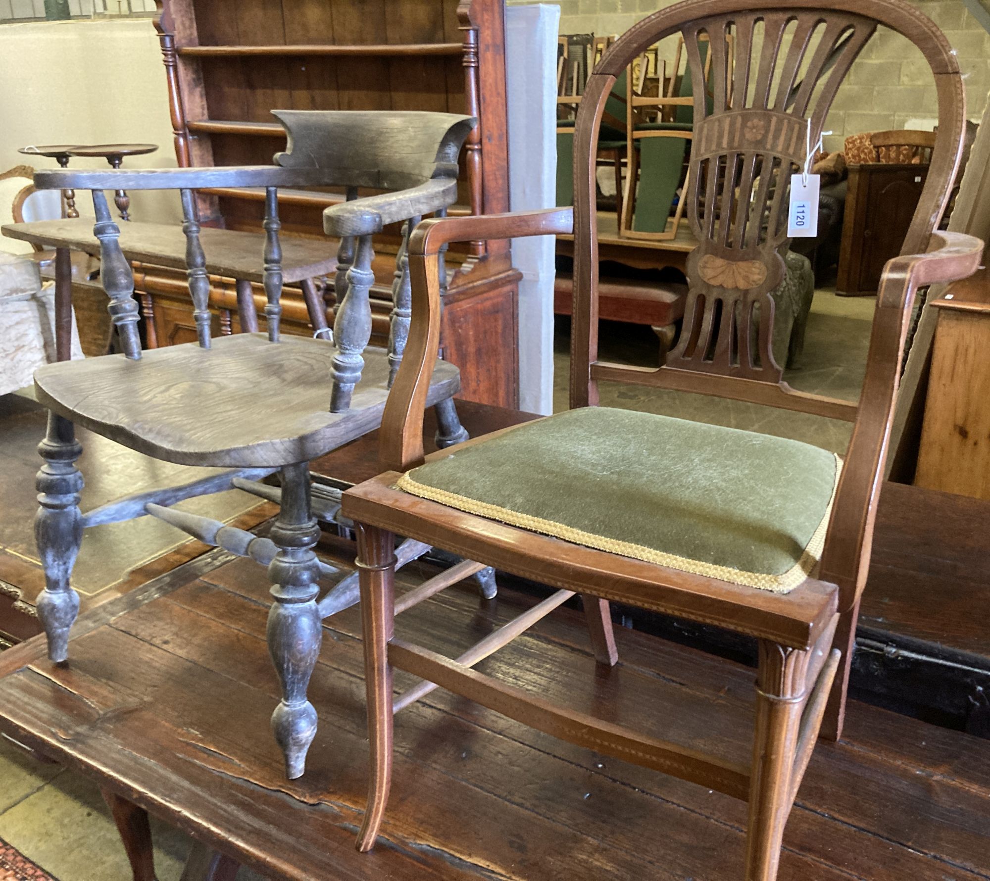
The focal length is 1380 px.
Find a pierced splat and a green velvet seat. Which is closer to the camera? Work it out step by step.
Pierced splat: at (752, 170), depth ≈ 140.0 cm
Green velvet seat: at (649, 490), depth ≈ 122.7 cm
Depths: 122.7 < 140.0
Closer: green velvet seat
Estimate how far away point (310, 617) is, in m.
1.424
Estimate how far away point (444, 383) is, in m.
1.563
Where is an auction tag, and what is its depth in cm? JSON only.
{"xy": [803, 207], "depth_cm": 136.9}
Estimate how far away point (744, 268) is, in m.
1.409
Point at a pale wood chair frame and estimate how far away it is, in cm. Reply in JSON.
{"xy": [307, 358], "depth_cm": 168.0}
